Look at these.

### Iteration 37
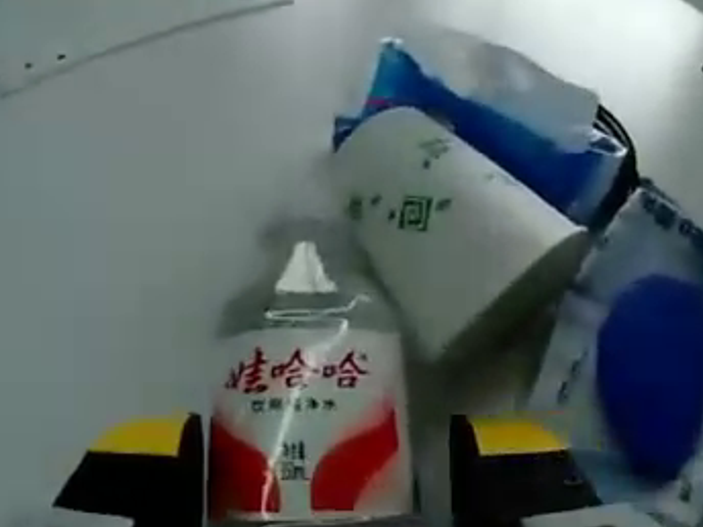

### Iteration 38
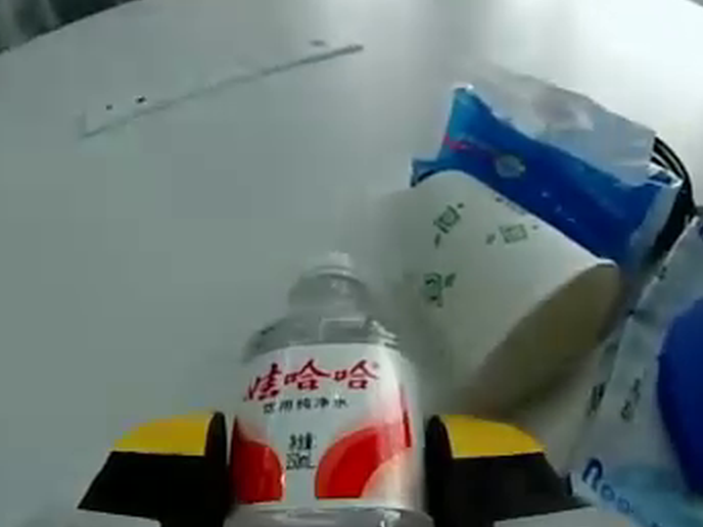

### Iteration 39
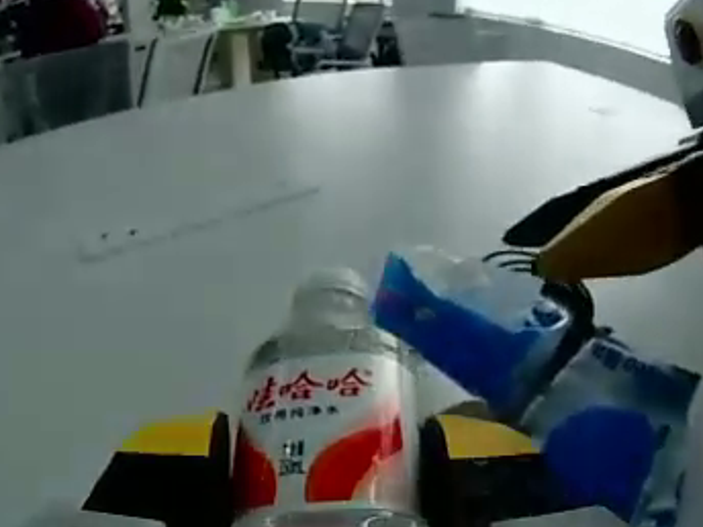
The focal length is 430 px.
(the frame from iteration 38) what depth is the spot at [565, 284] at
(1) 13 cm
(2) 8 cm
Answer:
1
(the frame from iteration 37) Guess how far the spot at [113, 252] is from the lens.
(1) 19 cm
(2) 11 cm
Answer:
1
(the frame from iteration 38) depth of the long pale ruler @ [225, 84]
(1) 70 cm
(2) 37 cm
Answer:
2
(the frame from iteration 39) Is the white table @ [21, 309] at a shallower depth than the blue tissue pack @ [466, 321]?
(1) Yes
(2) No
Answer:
2
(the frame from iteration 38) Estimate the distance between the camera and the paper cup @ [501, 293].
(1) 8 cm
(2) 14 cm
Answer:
2
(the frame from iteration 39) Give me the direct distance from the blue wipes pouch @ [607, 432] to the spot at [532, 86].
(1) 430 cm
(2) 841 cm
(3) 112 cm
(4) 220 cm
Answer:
3
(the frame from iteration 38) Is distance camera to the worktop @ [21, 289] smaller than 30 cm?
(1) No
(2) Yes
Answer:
2
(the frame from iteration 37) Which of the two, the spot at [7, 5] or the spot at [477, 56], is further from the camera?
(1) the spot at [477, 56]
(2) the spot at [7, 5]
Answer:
2
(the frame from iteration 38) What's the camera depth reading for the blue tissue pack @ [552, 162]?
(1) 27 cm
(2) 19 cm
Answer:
2
